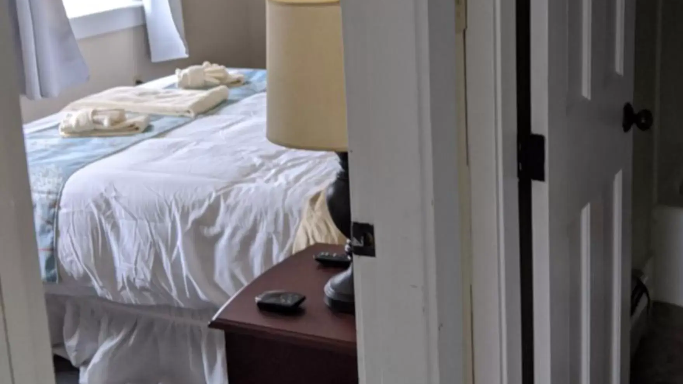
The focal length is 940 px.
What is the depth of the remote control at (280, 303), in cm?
193.1
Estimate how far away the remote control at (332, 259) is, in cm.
210.5
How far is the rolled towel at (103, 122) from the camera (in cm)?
344.1
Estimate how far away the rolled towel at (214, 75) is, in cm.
409.4
